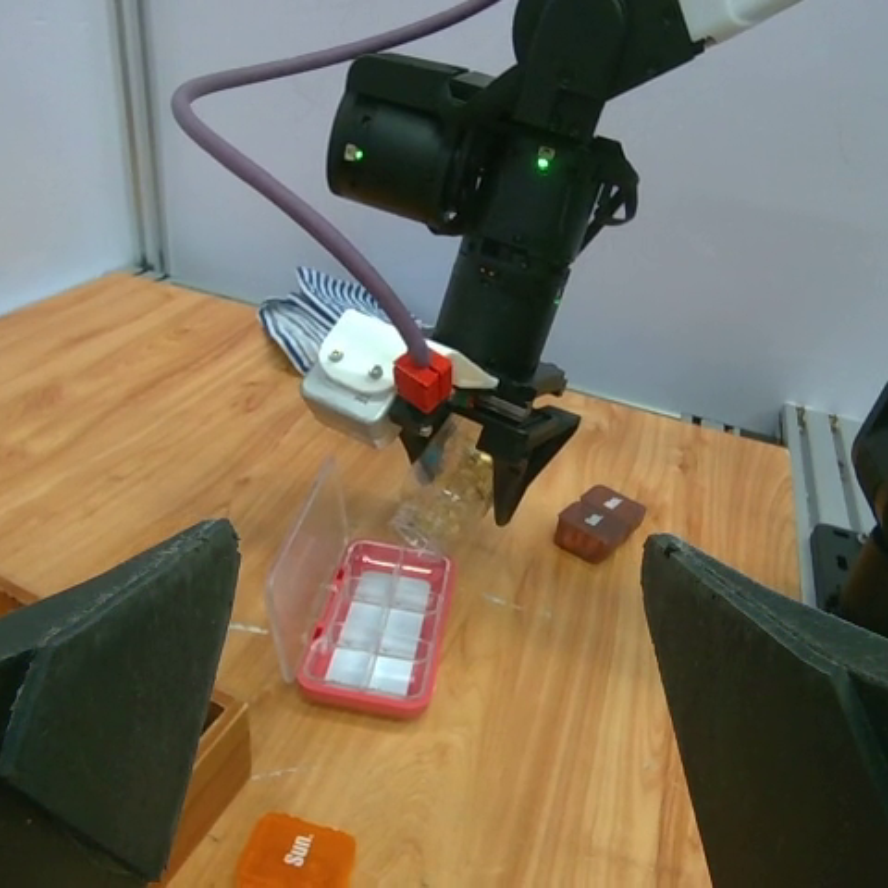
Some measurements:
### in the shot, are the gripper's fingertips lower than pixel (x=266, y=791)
Nope

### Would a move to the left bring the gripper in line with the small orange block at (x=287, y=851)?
Yep

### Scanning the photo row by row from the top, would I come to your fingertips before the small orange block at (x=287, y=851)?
Yep

